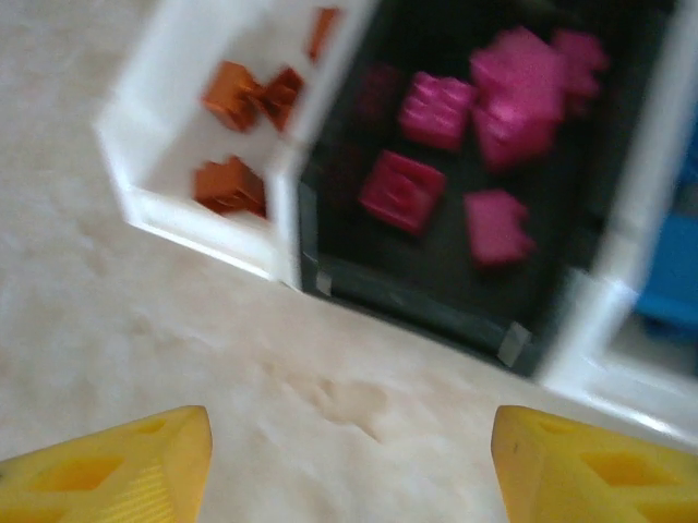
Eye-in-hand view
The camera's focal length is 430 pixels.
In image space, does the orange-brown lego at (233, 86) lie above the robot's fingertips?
Yes.
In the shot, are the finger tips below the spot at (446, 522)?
No.
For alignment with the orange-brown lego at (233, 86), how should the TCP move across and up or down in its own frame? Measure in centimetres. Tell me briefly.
Shift 7.0 centimetres to the left and 5.8 centimetres up.
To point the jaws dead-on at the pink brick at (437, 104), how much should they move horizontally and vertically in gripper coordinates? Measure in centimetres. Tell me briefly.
It's 4.8 centimetres to the right and 5.1 centimetres up.
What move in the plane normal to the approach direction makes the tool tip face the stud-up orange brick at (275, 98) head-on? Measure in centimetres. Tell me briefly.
Jog 4.5 centimetres to the left and 5.1 centimetres up.
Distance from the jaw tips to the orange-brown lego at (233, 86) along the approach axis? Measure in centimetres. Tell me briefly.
Looks like 21.5 centimetres.
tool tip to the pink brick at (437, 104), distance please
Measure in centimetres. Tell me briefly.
19.2 centimetres in a straight line.
